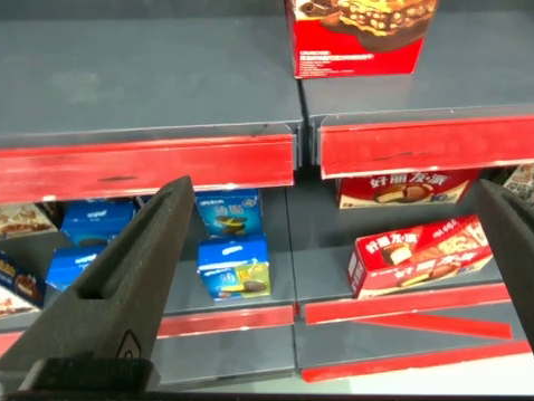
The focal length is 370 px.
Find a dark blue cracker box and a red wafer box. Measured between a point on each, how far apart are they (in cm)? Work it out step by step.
Dark blue cracker box: at (234, 261), depth ≈ 53.2 cm
Red wafer box: at (419, 188), depth ≈ 71.7 cm
Gap across the image ≈ 34.5 cm
Depth gap = 71.7 − 53.2 = 18.5 cm
Distance = √(gap across the image² + depth gap²) = √(34.5² + 18.5²) = 39.1 cm
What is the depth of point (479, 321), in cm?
103.3
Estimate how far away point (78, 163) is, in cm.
25.4
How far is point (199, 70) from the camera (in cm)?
29.6
